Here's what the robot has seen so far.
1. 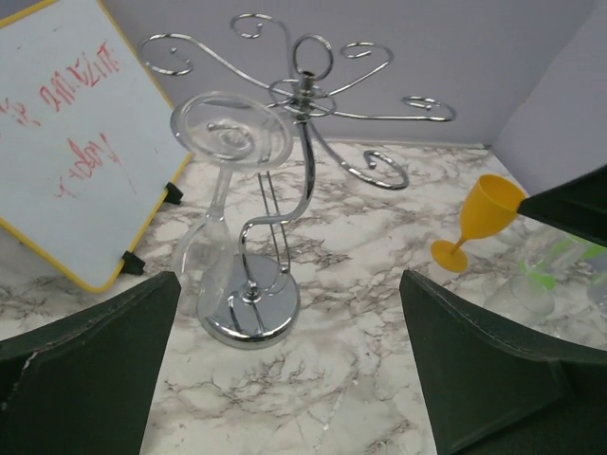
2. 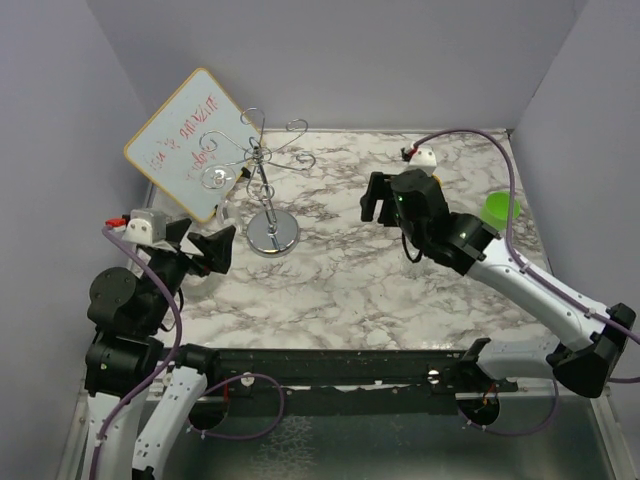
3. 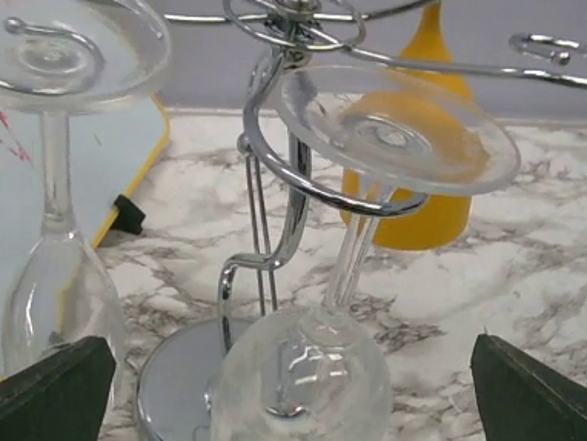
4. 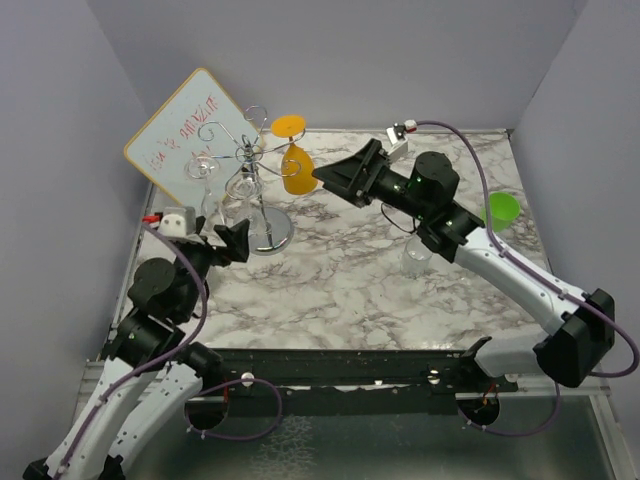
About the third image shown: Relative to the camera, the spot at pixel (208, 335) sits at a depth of 50.6 centimeters.
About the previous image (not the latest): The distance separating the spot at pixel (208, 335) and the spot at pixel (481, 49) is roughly 50.5 centimeters.
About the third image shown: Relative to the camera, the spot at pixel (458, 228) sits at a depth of 36.9 centimeters.
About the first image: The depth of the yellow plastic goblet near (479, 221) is 59.0 centimeters.
